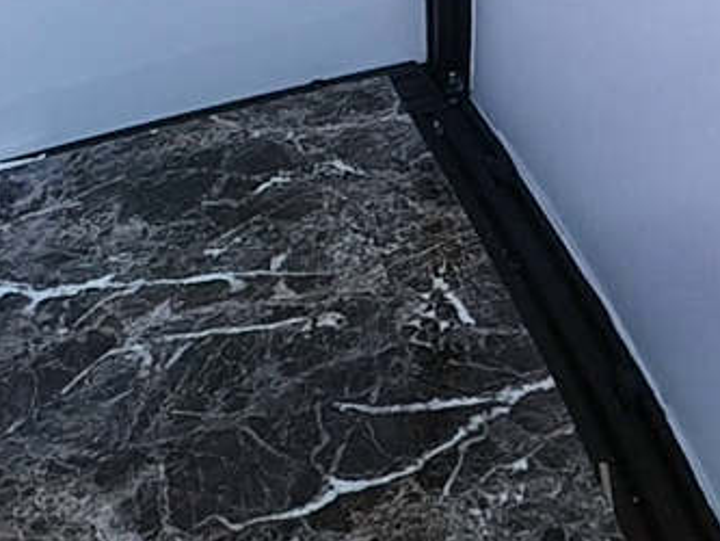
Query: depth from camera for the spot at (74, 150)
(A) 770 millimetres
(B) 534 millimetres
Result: (B)
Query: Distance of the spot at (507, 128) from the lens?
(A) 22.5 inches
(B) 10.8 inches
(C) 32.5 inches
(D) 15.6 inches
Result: (A)
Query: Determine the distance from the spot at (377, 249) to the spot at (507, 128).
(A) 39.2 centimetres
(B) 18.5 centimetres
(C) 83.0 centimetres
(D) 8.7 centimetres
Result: (B)
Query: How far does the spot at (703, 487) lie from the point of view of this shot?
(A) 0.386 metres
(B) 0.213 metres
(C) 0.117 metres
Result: (A)
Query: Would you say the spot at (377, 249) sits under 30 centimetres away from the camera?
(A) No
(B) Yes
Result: (A)
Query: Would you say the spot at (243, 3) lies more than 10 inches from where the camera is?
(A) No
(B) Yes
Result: (B)
